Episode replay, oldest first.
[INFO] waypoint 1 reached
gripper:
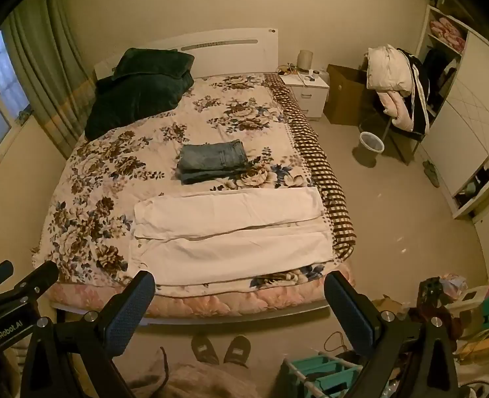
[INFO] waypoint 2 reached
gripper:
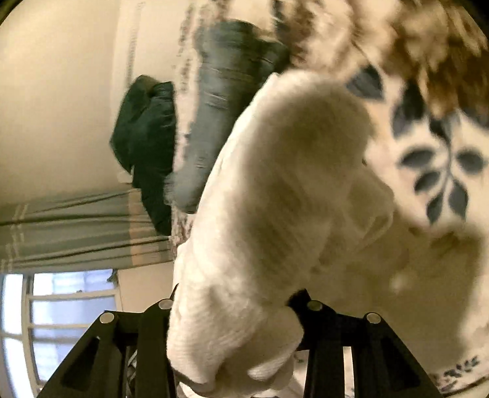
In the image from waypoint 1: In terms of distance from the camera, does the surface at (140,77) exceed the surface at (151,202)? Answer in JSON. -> {"estimate": true}
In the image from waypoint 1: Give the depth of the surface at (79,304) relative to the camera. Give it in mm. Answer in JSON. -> {"estimate_mm": 475}
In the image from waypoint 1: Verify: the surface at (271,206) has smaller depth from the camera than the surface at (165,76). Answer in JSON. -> {"estimate": true}
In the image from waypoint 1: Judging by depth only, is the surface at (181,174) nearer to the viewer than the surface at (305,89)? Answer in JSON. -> {"estimate": true}
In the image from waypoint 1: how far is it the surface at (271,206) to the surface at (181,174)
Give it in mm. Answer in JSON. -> {"estimate_mm": 377}
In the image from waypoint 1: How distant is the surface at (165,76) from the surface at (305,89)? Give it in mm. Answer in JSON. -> {"estimate_mm": 1139}
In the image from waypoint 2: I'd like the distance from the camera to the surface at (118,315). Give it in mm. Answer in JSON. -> {"estimate_mm": 67}
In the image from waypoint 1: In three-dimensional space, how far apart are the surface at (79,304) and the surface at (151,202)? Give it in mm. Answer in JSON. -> {"estimate_mm": 502}
